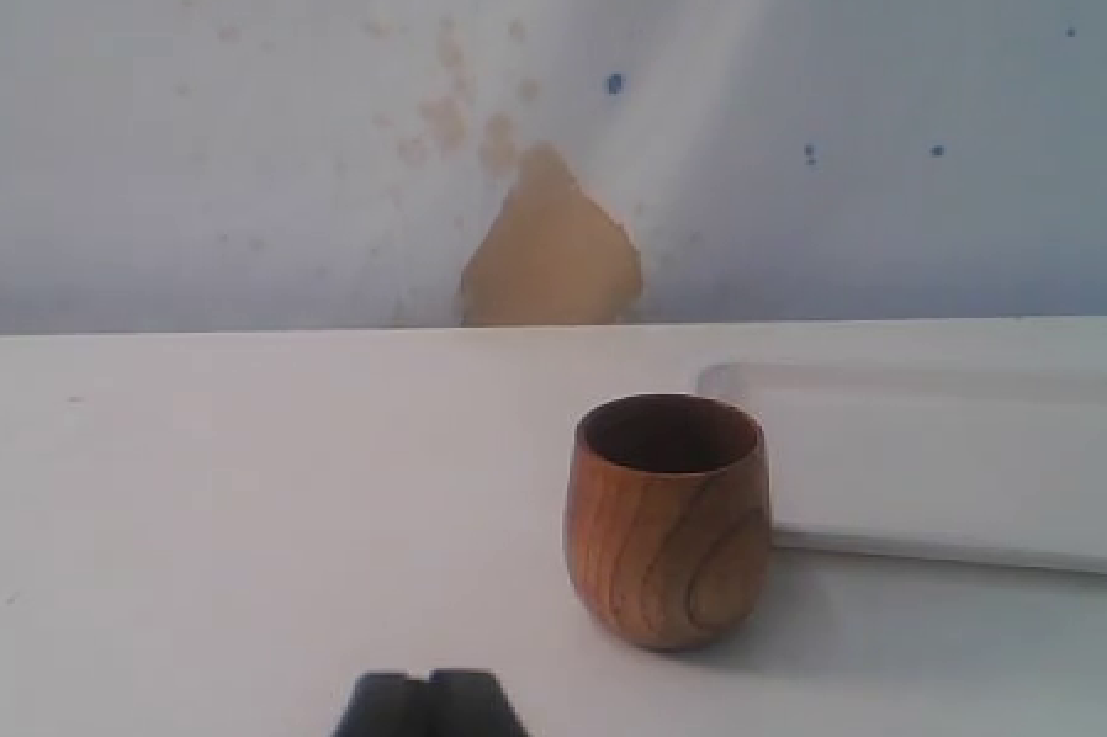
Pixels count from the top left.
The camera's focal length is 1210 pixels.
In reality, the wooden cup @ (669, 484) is 70 millimeters wide.
